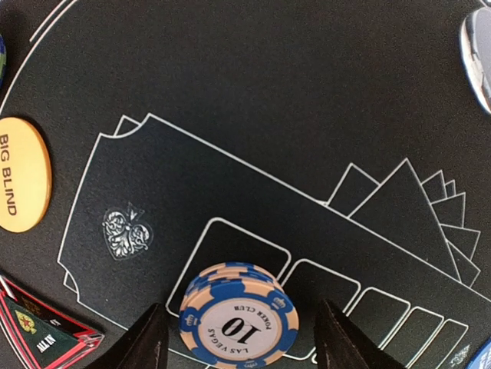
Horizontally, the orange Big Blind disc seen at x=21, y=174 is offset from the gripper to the left.
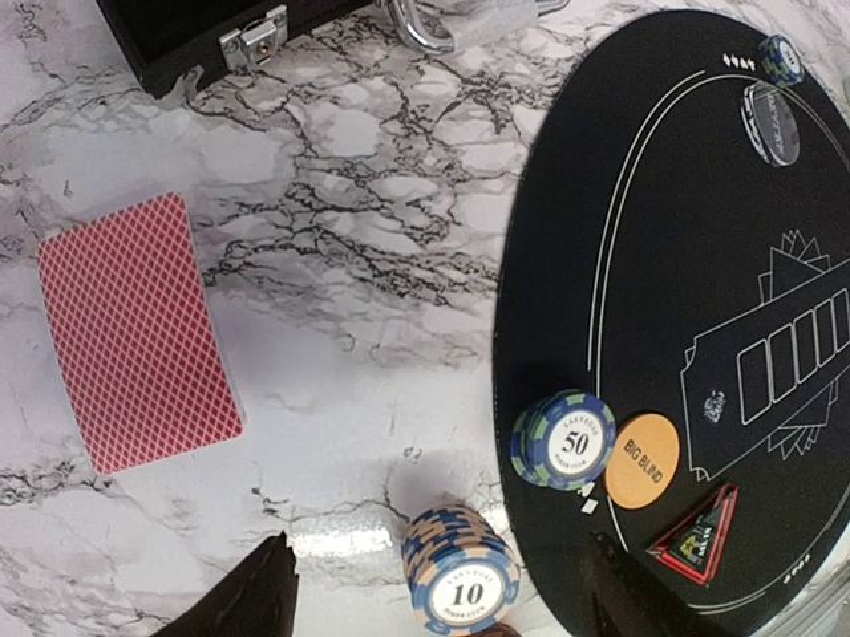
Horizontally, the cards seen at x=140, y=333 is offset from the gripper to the left.
